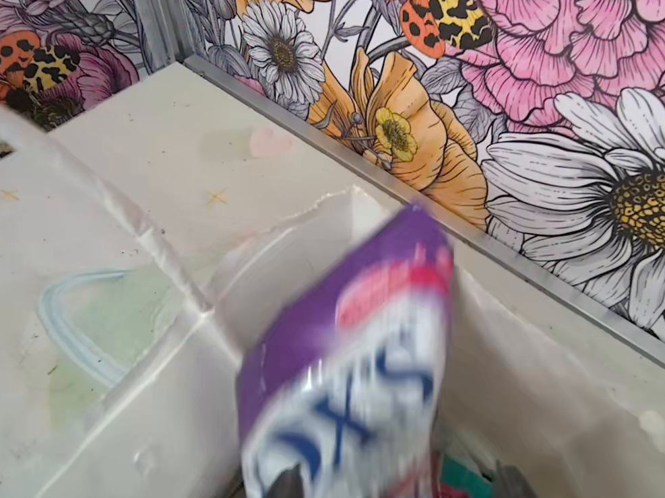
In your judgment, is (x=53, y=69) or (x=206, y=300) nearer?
(x=206, y=300)

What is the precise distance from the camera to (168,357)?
0.140 metres

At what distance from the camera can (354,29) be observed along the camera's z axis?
456 mm

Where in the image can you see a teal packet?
(466, 480)

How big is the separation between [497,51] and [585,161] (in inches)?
4.67

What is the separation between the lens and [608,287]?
0.439 meters

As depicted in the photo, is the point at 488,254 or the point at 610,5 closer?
the point at 610,5

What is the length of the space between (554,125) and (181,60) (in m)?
0.528

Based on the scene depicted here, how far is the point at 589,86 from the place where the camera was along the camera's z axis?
1.083ft

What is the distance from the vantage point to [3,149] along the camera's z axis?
1.941 ft

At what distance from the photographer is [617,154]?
0.347m

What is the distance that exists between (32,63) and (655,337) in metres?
0.744

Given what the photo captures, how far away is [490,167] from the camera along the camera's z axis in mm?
446

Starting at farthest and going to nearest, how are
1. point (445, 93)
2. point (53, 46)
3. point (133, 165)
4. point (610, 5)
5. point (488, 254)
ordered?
1. point (53, 46)
2. point (133, 165)
3. point (488, 254)
4. point (445, 93)
5. point (610, 5)

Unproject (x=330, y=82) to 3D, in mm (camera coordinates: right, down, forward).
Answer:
(1, -182, 530)

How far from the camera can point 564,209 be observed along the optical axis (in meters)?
0.416

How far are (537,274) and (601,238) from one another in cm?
8.2

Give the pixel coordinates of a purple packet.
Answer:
(352, 379)

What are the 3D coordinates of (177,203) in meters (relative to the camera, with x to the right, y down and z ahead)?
(-0.157, -0.045, 0.501)
